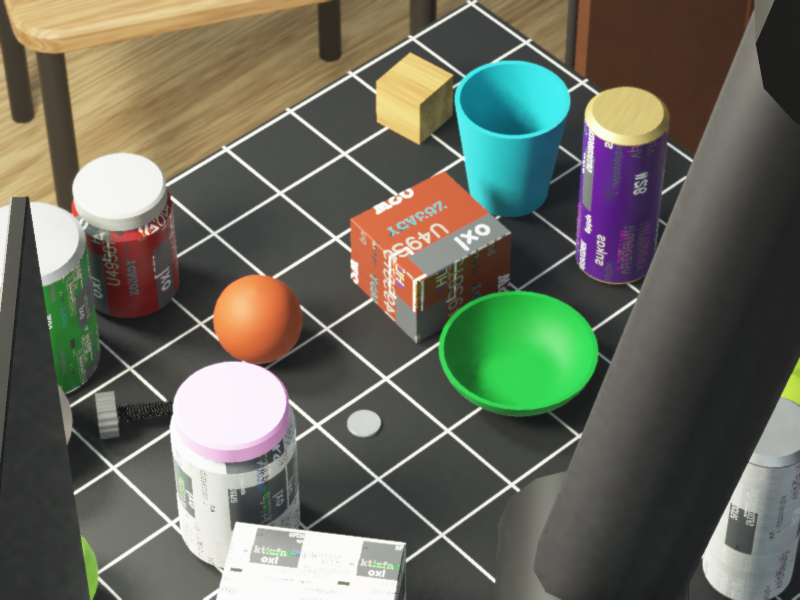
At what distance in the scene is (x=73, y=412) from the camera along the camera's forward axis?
5.252ft

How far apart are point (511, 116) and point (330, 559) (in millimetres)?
413

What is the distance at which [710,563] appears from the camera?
149.3cm

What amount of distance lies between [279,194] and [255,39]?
1410 millimetres

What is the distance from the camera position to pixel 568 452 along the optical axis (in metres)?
1.578

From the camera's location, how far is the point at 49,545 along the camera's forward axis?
3.685 ft

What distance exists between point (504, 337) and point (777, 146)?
1.890 feet

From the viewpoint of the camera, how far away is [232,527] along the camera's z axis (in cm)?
148.0

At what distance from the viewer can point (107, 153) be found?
2.981 m

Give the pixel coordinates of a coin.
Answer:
[364, 423]

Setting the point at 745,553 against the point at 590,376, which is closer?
the point at 745,553

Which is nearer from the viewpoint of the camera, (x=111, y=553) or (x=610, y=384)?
(x=610, y=384)

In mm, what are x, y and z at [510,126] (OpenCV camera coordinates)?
(75, -118, 1731)

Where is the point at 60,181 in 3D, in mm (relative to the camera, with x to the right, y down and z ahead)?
(-345, -120, 2579)

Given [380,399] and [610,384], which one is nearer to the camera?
[610,384]

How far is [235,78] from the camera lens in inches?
120.88

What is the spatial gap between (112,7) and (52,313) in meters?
0.954

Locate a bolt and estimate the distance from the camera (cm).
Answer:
(117, 413), 157.5 cm

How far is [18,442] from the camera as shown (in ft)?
3.369
